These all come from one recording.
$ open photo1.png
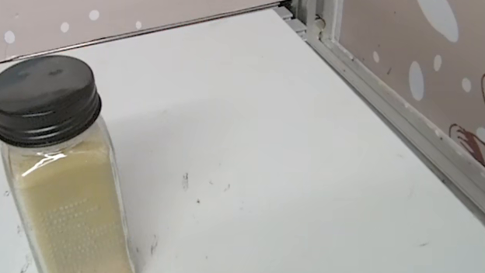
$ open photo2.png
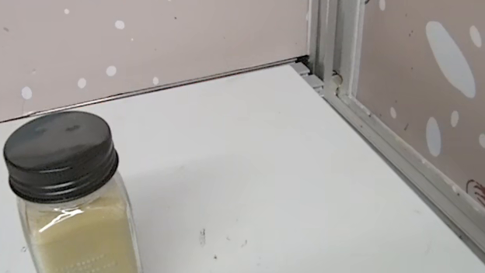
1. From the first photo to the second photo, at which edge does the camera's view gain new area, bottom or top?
top
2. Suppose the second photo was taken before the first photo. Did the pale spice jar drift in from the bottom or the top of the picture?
the bottom
